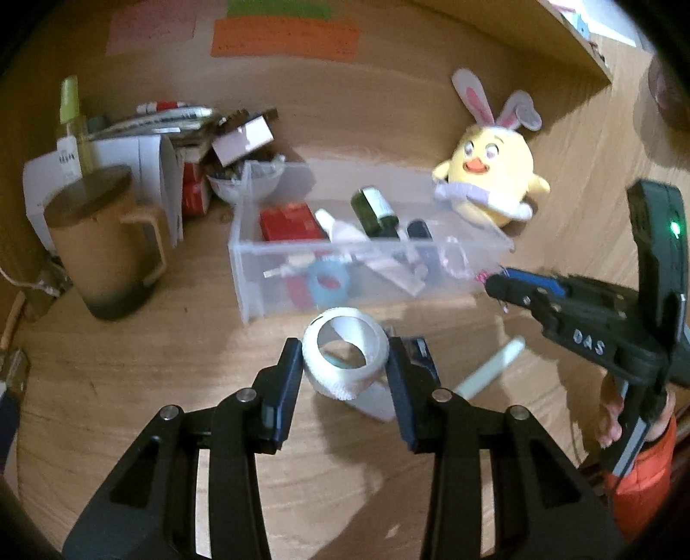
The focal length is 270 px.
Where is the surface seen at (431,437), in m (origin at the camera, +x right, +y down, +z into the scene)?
(0.024, 0.045, 0.062)

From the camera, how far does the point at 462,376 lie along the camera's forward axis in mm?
197

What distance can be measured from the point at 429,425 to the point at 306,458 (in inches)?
4.32

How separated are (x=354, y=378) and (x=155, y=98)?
0.424 meters

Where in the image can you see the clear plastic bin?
(255, 284)

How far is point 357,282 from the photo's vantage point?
0.692ft

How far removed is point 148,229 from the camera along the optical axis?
0.178 m

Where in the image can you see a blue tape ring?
[329, 284]

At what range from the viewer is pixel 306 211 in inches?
11.23

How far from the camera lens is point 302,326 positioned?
214 mm

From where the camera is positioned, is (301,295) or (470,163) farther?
(470,163)

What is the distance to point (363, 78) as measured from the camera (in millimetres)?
314

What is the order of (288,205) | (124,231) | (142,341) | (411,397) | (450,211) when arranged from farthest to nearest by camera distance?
(450,211) → (288,205) → (142,341) → (124,231) → (411,397)

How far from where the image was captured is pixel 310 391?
0.567 feet

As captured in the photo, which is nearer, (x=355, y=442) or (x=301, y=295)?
(x=355, y=442)

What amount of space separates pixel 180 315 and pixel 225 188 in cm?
16.6

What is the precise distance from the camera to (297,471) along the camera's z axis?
0.128 m

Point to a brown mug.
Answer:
(104, 254)

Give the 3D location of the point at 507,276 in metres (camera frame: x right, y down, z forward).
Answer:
(0.120, -0.001, 0.169)

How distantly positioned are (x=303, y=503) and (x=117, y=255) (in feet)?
0.706
